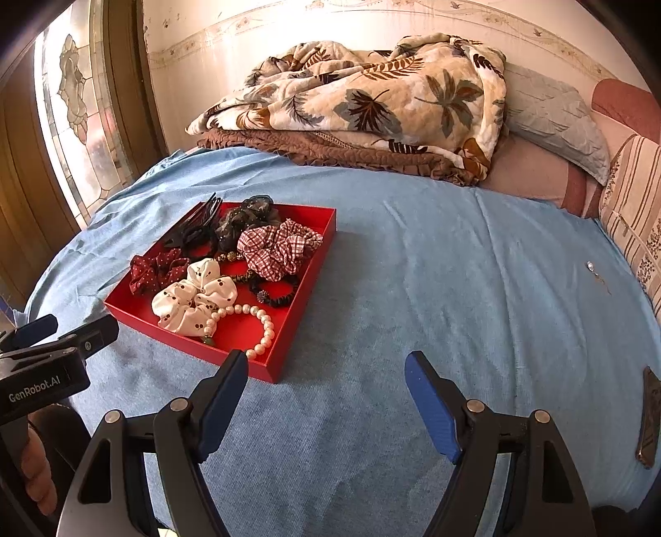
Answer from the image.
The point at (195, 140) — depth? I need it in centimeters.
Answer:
91.2 cm
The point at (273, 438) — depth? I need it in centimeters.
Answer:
16.8 cm
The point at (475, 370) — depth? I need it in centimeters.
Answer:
20.0 cm
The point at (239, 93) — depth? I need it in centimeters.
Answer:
58.9 cm
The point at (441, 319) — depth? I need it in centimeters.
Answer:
24.6 cm
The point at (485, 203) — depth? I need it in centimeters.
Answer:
41.8 cm
